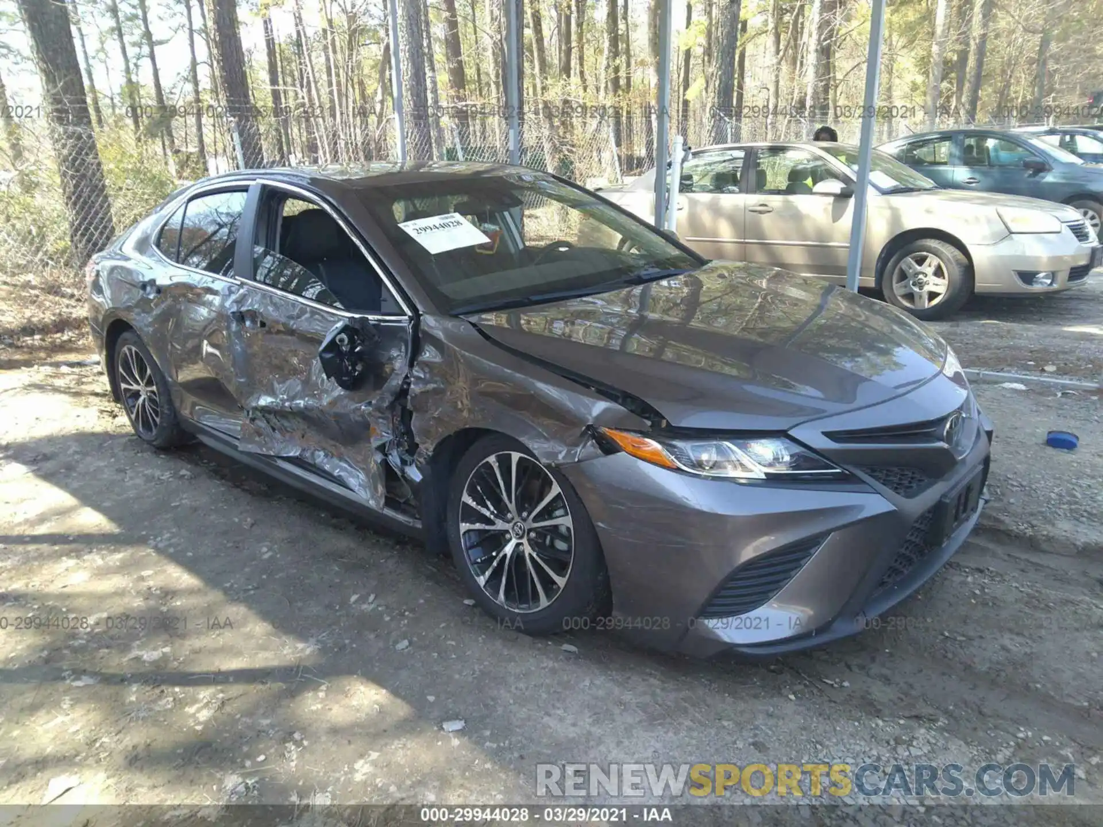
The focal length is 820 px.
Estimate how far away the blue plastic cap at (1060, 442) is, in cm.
434.4
